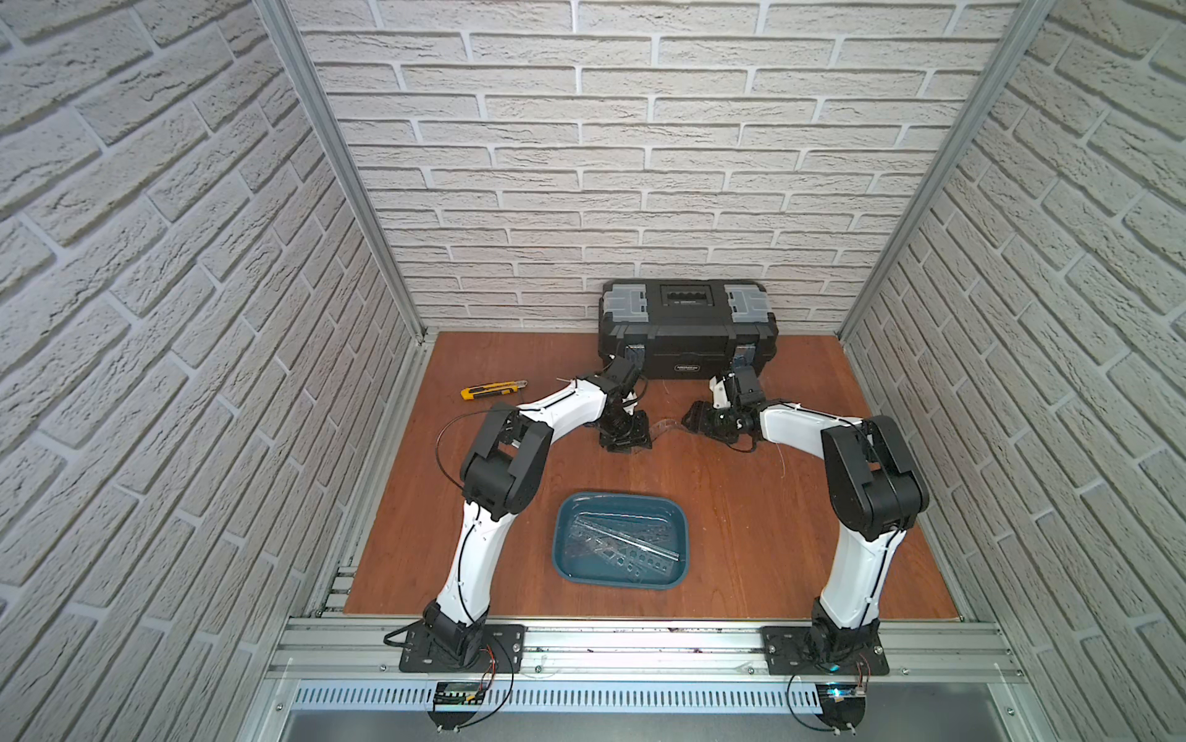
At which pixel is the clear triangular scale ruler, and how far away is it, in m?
(630, 555), 0.854 m
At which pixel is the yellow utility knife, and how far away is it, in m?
(485, 388), 1.098 m
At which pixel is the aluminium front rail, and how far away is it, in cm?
(556, 652), 76.9 cm
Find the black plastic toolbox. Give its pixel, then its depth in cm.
(716, 329), 100.7 cm
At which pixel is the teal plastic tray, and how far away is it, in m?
(601, 538), 0.873 m
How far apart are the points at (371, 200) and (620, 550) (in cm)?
90.3
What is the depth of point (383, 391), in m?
1.100
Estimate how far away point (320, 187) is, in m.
0.846
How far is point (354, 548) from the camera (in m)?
0.886
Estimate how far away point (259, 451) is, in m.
0.699
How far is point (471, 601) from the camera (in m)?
0.631
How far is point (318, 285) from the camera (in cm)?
84.0
